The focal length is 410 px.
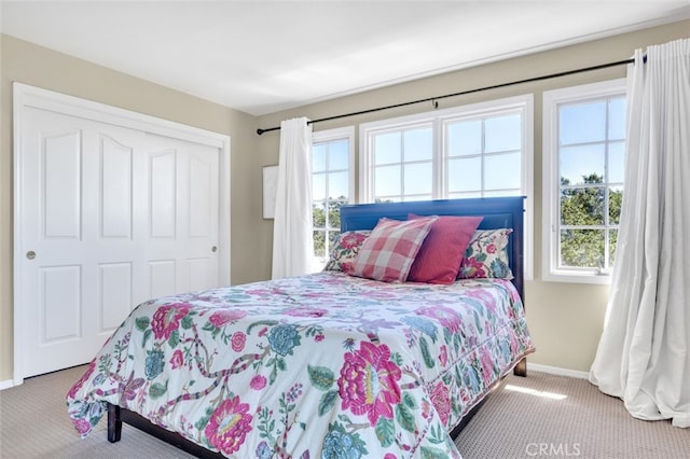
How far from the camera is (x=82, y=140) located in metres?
3.10

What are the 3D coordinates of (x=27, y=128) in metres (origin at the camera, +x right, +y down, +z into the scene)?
(-2.19, -0.69, 2.80)

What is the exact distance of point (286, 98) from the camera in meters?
4.03

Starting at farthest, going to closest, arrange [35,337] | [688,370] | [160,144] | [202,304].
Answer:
1. [160,144]
2. [35,337]
3. [688,370]
4. [202,304]

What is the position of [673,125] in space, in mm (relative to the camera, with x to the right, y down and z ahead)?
(1911, -606, 2365)

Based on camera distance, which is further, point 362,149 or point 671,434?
point 362,149

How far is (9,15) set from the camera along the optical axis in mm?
2486

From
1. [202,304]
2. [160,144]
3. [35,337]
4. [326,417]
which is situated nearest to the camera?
[326,417]

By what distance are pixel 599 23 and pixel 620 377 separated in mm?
2190

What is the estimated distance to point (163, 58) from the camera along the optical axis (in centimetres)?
310

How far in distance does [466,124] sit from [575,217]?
110cm

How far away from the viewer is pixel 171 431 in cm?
164

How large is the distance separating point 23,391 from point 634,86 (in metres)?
4.29

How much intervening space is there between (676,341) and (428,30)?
2352 mm

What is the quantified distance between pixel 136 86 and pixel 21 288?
1.81m

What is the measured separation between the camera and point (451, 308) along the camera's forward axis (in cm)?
176

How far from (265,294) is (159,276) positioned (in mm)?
2052

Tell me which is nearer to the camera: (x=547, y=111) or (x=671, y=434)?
(x=671, y=434)

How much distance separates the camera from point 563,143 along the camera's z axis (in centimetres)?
293

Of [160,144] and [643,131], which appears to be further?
[160,144]

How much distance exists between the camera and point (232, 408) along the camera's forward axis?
1396mm

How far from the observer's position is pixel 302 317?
1521 mm

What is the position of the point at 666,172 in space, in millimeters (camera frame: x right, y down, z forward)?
(1872, -329, 2363)
